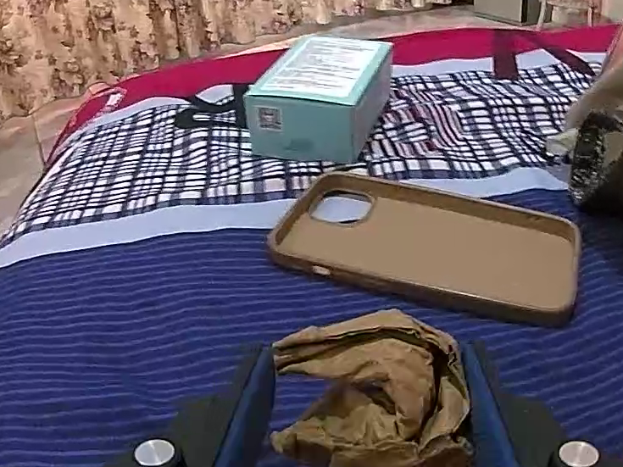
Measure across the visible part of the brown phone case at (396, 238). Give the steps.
True span: about 15.3 cm
Edges: (285, 213), (579, 279)
Apparent span = sqrt((579 - 285)^2 + (279 - 213)^2) = 301 px
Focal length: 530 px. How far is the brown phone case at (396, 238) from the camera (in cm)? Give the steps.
Distance from the camera = focal length * true span / apparent span = 530 * 15.3 / 301 = 26.9 cm
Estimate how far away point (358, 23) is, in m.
2.631
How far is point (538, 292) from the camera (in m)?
0.225
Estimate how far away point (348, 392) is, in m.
0.114
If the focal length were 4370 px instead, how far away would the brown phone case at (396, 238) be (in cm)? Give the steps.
Distance from the camera = focal length * true span / apparent span = 4370 * 15.3 / 301 = 222.1 cm
